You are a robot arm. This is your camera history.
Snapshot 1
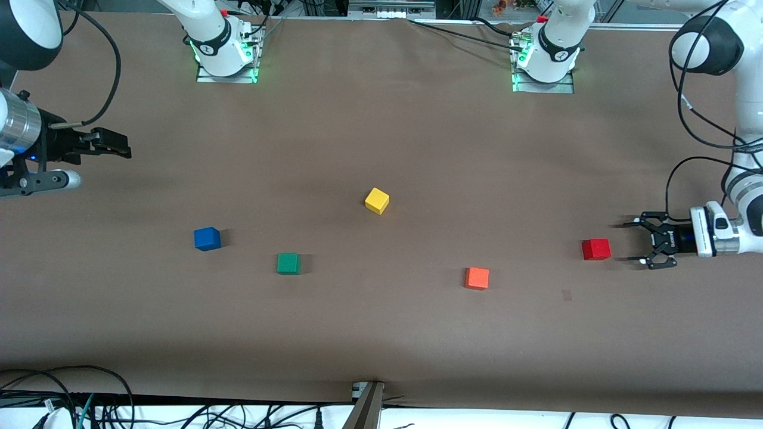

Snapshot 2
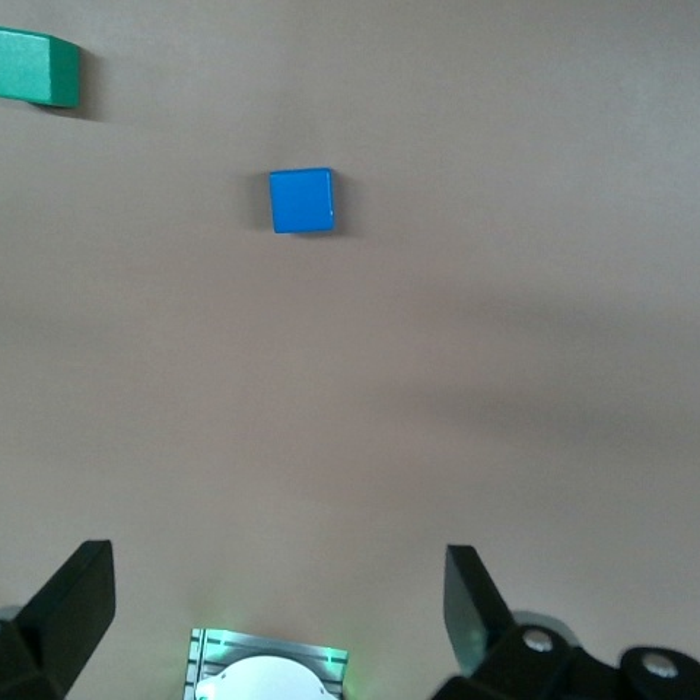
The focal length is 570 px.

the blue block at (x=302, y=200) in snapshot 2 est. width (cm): 5.3
